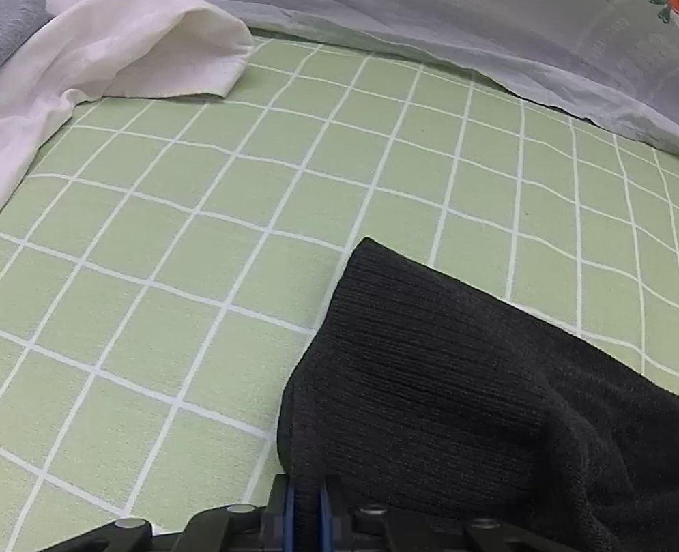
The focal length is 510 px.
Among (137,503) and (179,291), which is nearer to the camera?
(137,503)

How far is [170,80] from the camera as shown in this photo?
0.974 feet

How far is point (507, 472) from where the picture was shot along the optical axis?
0.482 feet

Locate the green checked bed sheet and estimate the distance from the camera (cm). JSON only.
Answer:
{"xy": [143, 291], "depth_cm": 20.8}

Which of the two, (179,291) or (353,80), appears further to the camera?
(353,80)

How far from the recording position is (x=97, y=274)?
21.1 centimetres

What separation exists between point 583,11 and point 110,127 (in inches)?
13.29

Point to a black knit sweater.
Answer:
(478,389)

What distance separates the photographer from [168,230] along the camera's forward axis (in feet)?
0.752

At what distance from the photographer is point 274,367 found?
0.191m

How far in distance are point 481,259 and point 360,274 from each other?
90 millimetres

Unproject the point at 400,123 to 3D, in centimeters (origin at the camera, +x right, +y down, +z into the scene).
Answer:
(3.7, -9.3, 29.8)

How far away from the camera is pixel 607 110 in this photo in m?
0.339

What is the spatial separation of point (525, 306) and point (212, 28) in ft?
0.780

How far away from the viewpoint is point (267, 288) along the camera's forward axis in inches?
8.43

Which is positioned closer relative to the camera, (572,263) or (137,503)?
(137,503)

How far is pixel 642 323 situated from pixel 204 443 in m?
0.215

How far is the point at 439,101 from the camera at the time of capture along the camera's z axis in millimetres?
320

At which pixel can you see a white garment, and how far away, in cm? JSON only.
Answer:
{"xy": [49, 73], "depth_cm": 26.7}

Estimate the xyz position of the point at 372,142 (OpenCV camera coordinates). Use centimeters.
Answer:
(1.9, -7.6, 28.2)
